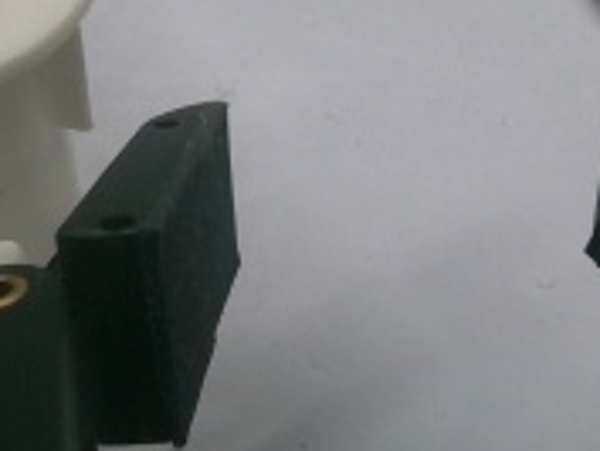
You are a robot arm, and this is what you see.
Which is nearer to the camera, would you say: point column 154, row 18 or point column 344, row 425?

The nearer one is point column 344, row 425.

What distance separates point column 279, row 161 from the camera?

Maybe 6.4 in.

Say the depth of point column 306, row 337.

5.5 in from the camera.

